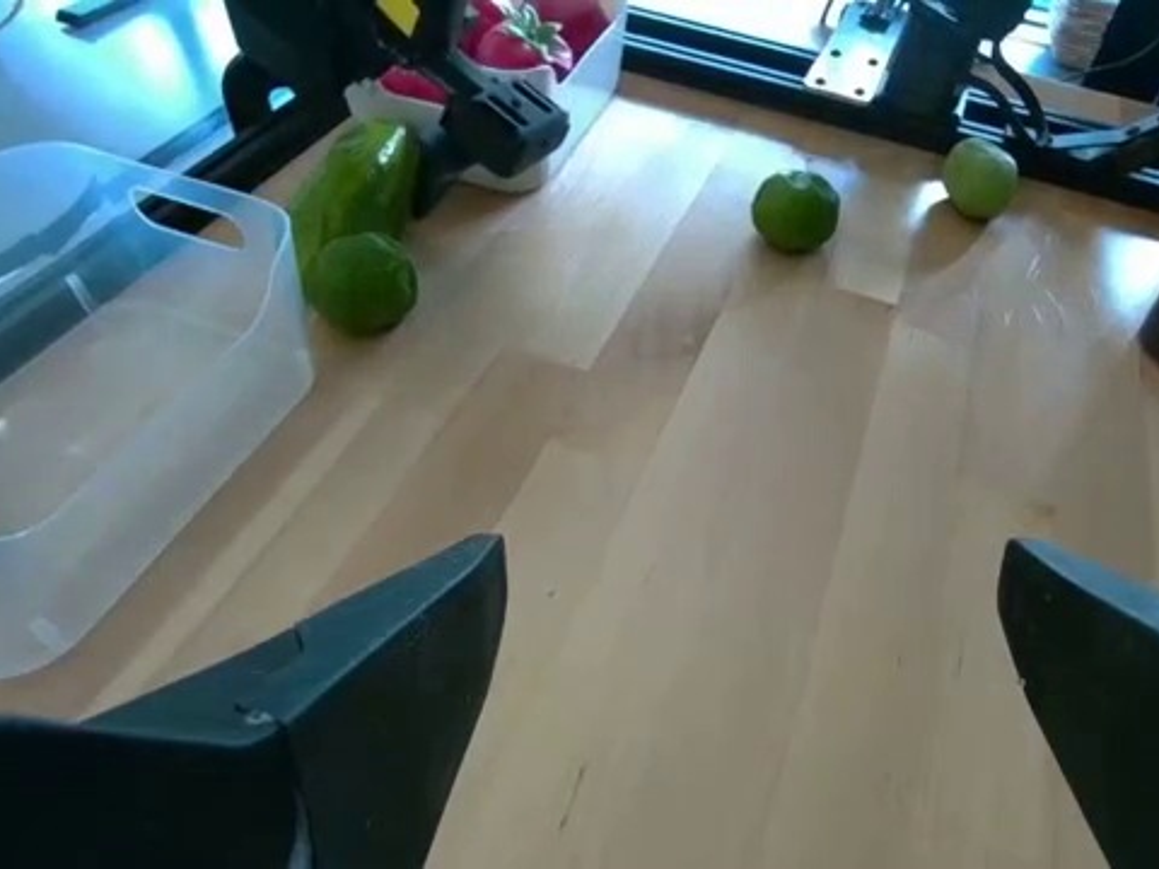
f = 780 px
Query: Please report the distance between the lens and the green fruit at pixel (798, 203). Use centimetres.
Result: Close to 45.7 cm.
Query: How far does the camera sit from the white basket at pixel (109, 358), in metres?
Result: The depth is 0.369 m.
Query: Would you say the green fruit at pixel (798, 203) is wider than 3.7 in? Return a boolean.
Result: False
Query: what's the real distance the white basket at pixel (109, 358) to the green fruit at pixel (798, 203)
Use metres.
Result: Estimated: 0.365 m.
